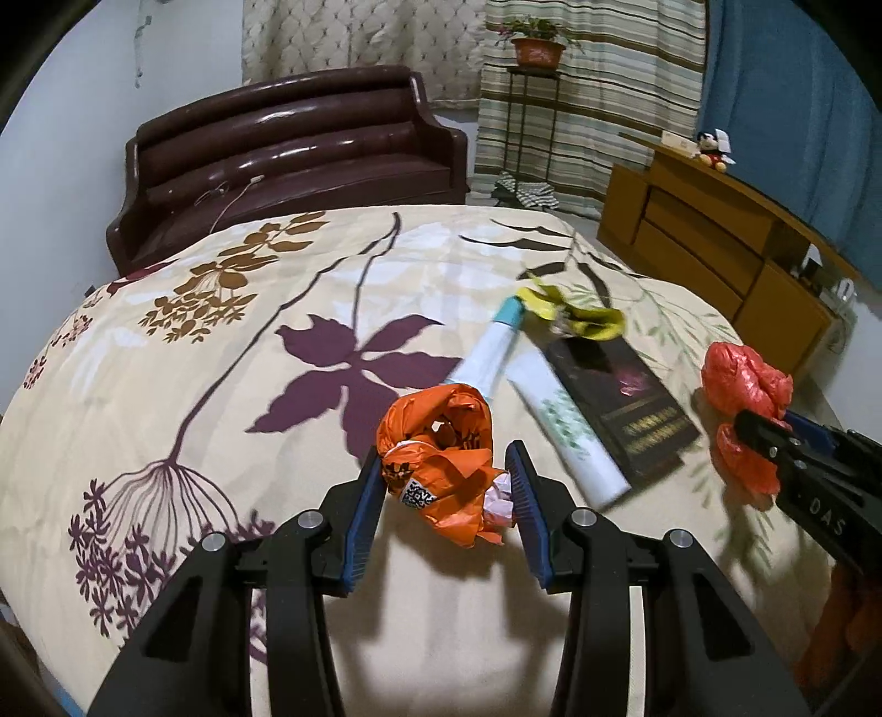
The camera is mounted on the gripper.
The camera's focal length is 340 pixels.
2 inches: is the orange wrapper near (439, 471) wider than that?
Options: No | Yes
No
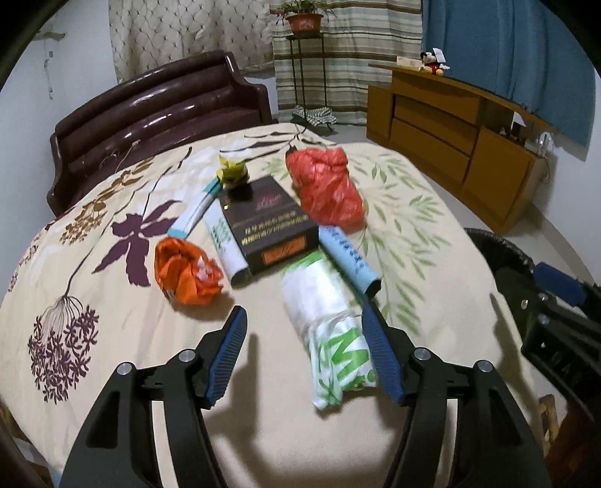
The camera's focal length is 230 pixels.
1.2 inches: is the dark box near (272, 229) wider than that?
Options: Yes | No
Yes
